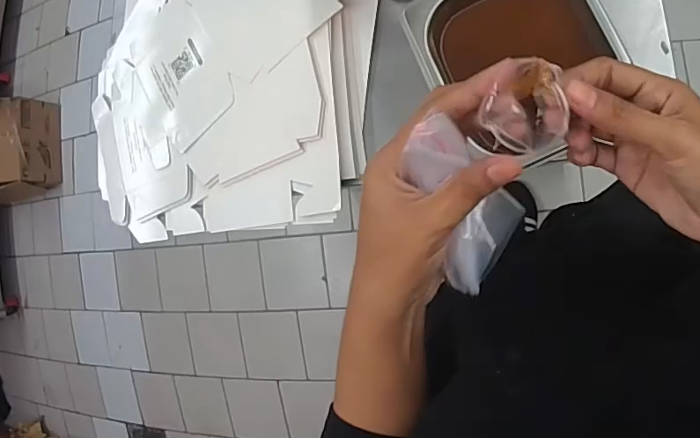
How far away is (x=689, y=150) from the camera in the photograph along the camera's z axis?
0.742 ft

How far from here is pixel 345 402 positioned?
0.35 metres

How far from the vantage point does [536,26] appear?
45.6cm

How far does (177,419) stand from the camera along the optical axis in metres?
1.74

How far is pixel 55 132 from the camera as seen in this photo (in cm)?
182.6

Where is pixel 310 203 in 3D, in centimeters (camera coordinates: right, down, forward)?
(-4.1, -1.6, 55.9)

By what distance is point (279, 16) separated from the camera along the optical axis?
22.15 inches

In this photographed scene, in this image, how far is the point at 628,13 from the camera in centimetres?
46.3

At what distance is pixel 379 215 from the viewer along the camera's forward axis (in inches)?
11.63

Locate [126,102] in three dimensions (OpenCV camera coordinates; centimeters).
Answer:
(-29.5, -13.6, 64.5)

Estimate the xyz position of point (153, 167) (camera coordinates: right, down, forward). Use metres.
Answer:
(-0.244, -0.056, 0.629)

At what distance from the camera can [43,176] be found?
5.900 ft
